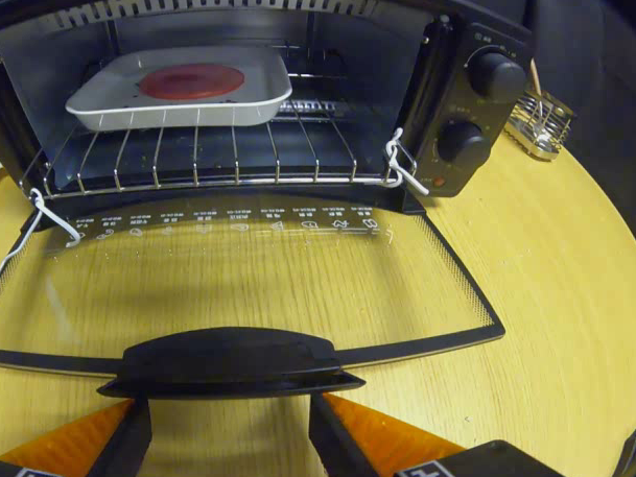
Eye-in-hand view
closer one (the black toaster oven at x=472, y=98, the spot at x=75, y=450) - the spot at x=75, y=450
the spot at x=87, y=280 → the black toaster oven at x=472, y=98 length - 11.4 inches
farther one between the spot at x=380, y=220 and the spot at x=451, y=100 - the spot at x=380, y=220
